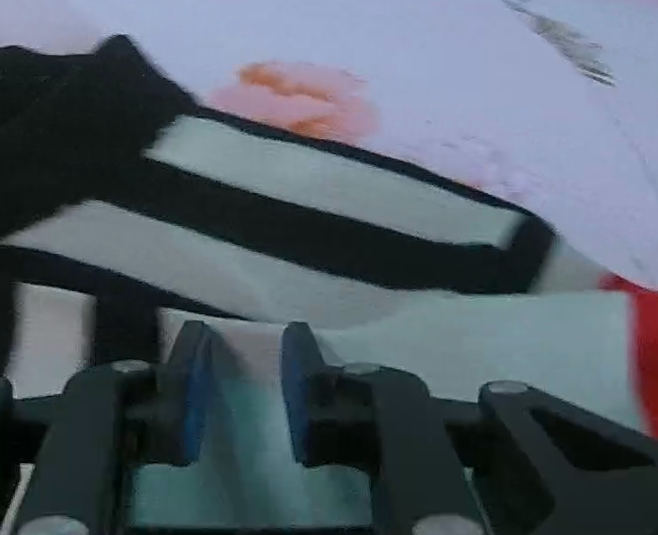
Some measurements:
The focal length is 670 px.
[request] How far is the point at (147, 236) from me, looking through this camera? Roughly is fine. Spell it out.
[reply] Eighteen centimetres
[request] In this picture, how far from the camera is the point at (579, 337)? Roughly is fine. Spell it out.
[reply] Sixteen centimetres
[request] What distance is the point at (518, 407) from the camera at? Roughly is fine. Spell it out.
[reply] Nine centimetres
